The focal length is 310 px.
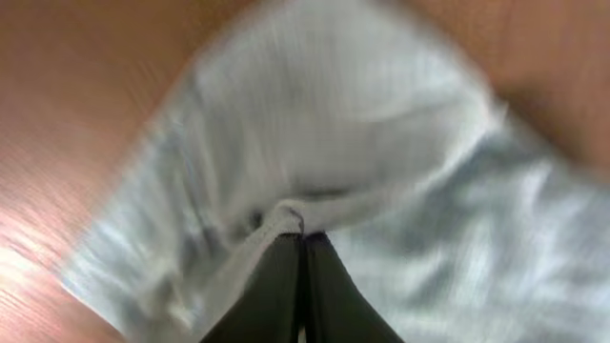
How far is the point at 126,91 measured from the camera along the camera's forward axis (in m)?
0.164

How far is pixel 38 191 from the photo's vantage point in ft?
0.552

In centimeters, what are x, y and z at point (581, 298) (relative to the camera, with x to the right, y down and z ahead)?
(13.8, 6.3, 15.1)

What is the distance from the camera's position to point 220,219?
15.8cm

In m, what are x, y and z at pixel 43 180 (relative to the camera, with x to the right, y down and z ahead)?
(-0.142, 0.006, 0.168)

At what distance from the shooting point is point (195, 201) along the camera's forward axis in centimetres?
15.8

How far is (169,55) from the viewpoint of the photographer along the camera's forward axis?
0.161 m

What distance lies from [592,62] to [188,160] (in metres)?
0.204

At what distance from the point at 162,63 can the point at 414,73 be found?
0.129 meters

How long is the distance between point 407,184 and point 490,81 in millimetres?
66

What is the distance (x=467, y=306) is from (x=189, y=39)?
19.6 cm

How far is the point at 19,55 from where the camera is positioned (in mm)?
166

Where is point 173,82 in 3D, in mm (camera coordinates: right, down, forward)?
(-67, -46, 162)

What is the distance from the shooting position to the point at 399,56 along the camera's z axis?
0.151 meters

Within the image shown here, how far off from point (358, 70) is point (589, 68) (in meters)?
0.112

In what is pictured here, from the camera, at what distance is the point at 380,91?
153 millimetres

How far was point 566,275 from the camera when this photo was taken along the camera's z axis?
15.1 cm
